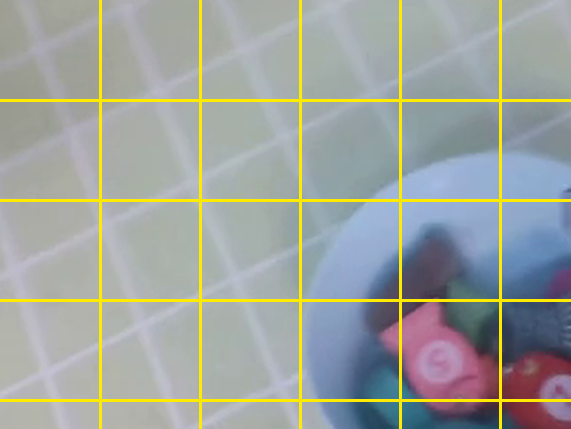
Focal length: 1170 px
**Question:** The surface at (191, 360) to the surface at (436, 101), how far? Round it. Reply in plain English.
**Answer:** The distance is about 0.14 m.

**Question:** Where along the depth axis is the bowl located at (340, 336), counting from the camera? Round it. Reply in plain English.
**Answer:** That's 0.39 m.

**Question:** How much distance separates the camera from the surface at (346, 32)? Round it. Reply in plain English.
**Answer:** Its depth is about 0.48 m.

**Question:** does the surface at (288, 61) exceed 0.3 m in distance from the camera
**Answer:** Yes

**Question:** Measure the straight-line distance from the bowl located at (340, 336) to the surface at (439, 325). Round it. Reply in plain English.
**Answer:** approx 0.03 m

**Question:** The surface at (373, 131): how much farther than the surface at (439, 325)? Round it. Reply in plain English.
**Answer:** The surface at (373, 131) is 0.07 m farther back.

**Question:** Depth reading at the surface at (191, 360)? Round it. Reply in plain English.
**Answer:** It's about 0.43 m away.

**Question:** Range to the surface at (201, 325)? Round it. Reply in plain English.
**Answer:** Close to 0.44 m.

